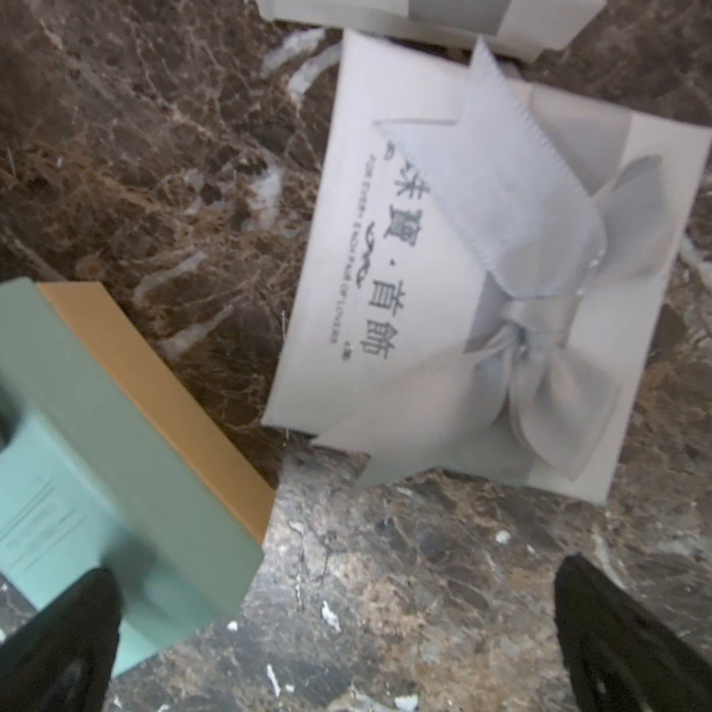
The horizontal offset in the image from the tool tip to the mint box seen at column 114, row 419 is 5 centimeters to the left.
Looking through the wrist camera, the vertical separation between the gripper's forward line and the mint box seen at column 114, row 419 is 3 centimeters up.
